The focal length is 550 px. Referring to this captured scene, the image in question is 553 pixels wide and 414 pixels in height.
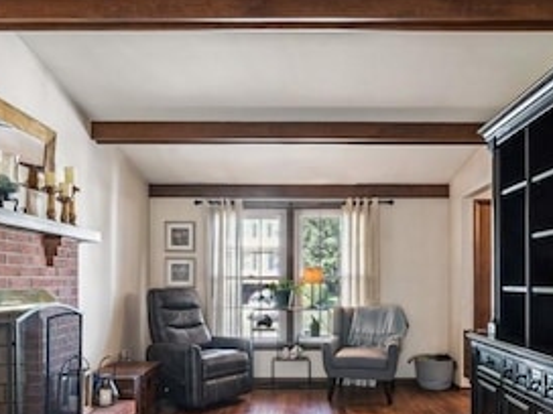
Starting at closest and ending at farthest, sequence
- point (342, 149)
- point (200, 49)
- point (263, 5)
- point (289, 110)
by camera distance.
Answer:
1. point (263, 5)
2. point (200, 49)
3. point (289, 110)
4. point (342, 149)

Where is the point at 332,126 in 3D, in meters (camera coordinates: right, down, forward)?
(0.49, -0.66, 4.84)

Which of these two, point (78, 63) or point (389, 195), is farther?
point (389, 195)

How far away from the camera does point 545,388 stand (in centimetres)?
269

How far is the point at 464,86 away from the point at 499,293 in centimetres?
155

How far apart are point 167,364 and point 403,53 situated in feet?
11.1

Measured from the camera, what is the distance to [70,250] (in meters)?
4.23

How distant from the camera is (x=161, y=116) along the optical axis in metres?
4.92

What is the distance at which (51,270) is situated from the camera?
3901 mm

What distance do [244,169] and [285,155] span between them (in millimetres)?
585

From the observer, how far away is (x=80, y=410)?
350 cm

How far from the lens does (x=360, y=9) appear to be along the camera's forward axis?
9.71 ft

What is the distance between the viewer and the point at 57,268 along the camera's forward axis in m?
4.01

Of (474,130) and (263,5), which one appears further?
(474,130)

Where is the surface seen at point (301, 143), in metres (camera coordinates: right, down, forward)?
(0.24, -0.54, 4.99)

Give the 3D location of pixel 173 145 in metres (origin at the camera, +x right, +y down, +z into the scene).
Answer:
(-0.94, -0.55, 5.30)

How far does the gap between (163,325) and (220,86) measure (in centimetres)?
249

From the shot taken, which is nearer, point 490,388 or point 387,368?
point 490,388

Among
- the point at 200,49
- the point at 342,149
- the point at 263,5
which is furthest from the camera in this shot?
the point at 342,149

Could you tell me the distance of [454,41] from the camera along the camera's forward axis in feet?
11.7

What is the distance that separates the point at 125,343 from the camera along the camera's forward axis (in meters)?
5.71

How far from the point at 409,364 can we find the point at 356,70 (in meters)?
3.66

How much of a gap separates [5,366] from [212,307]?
349 cm
